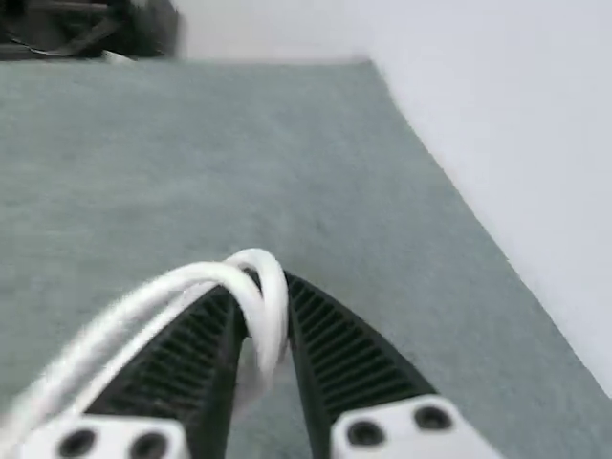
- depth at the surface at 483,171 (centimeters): 41.7
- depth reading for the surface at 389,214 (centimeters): 37.6
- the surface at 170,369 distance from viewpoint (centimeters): 9.2
